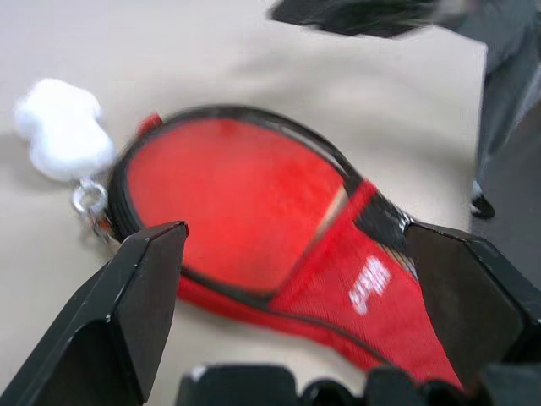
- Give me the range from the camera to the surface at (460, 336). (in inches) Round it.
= 3
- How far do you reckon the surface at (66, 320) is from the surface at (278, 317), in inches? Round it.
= 6
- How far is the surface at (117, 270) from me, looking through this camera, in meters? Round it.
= 0.07
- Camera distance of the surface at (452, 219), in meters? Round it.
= 0.30
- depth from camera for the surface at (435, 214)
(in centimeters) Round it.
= 30
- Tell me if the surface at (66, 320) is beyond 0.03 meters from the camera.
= yep
